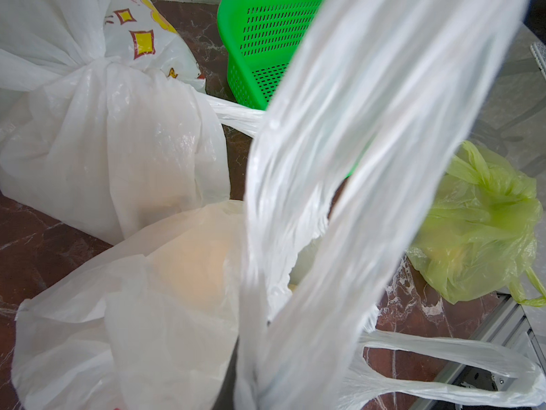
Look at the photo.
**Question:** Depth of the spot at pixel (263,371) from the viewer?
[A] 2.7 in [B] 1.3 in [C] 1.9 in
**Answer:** [A]

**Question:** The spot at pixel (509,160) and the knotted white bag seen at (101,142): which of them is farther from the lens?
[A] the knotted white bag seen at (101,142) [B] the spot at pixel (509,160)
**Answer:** [B]

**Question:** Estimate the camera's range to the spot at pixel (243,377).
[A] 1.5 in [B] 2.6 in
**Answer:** [B]

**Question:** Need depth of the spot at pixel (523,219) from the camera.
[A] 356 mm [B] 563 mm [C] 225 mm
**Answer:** [A]

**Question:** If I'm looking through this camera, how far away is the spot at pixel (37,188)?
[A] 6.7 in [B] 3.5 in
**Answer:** [A]

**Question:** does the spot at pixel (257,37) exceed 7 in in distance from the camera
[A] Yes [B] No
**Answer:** [A]

